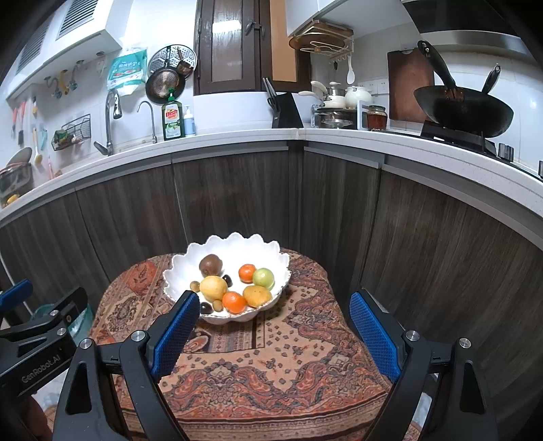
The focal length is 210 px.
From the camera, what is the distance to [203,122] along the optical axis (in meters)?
1.000

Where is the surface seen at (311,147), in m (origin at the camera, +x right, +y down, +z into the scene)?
(0.120, -0.277, 0.629)

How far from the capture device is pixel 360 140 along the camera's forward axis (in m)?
0.389

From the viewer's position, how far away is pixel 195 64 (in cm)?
81.2

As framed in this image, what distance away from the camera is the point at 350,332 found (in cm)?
34.8

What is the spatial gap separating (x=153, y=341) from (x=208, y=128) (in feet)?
3.909

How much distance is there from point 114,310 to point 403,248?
0.663m

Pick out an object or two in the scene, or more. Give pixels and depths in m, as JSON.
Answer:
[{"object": "table", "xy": [271, 373], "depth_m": 0.283}, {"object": "white bowl", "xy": [217, 244], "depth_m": 0.549}, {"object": "fruits", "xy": [234, 302], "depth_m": 0.378}]

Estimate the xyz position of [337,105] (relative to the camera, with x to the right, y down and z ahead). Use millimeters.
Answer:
(350, -717, 975)

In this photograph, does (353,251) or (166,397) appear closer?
(166,397)

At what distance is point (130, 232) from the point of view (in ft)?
2.030

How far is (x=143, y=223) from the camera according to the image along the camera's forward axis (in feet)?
2.053

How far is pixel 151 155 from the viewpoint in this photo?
0.526 metres

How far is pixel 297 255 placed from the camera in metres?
0.584

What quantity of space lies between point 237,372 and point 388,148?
473 mm

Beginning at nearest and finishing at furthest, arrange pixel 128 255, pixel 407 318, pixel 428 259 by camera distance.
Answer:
pixel 428 259
pixel 407 318
pixel 128 255

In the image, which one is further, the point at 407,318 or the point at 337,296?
the point at 337,296

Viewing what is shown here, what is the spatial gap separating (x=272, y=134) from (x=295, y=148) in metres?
0.107
